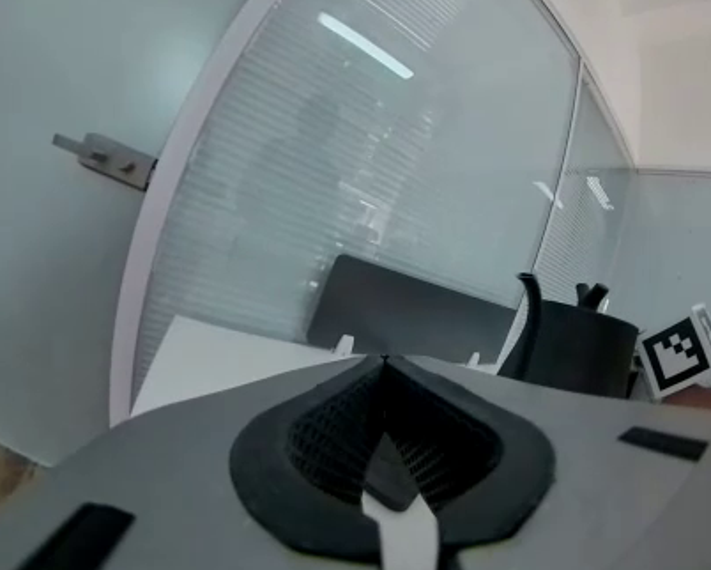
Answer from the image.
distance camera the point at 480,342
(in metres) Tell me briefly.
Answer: From the lens, the point at 480,342 is about 0.943 m away.
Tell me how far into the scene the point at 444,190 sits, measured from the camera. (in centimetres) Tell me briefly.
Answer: In camera coordinates, the point at 444,190 has a depth of 71.1 cm.
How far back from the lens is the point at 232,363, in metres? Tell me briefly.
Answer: The estimated depth of the point at 232,363 from the camera is 0.502 m.
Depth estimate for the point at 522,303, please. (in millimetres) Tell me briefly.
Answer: The camera is separated from the point at 522,303 by 1042 mm.
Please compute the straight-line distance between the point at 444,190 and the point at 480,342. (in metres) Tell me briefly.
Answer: The distance separating the point at 444,190 and the point at 480,342 is roughly 0.584 m.
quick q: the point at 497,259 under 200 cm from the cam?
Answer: Yes.
